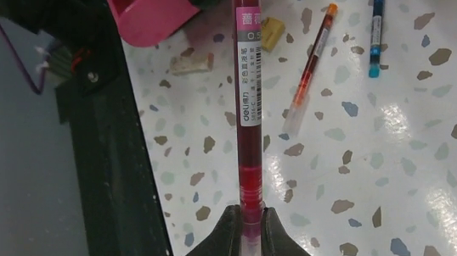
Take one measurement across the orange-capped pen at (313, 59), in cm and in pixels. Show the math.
Real size ≈ 14.1 cm
Edges: (289, 134), (332, 4)
Size in the image = sqrt((332 - 289)^2 + (134 - 4)^2) = 137 px
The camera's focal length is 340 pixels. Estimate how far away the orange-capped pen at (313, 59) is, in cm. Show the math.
Depth = focal length * real size / size in the image = 340 * 14.1 / 137 = 35.0 cm
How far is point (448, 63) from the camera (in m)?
0.293
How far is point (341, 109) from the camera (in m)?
0.324
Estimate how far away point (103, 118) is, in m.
0.446
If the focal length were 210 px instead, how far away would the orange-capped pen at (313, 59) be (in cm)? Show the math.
Depth = focal length * real size / size in the image = 210 * 14.1 / 137 = 21.6 cm
